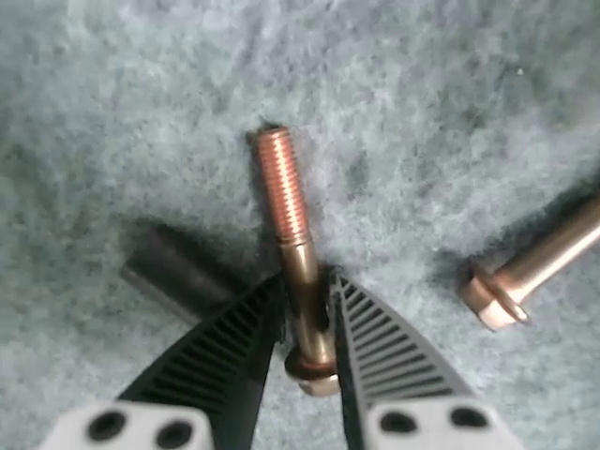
depth from camera for the bolt near (286, 197)
(1) 384 mm (2) 105 mm (3) 201 mm
(2)

Could you figure out which of the spot at (308, 20) and the spot at (496, 396) is farther away?
(1) the spot at (496, 396) (2) the spot at (308, 20)
(1)

Give me the range from the camera to the loose sleeve near (173, 274).
(1) 812 mm (2) 109 mm (3) 214 mm (4) 416 mm
(2)

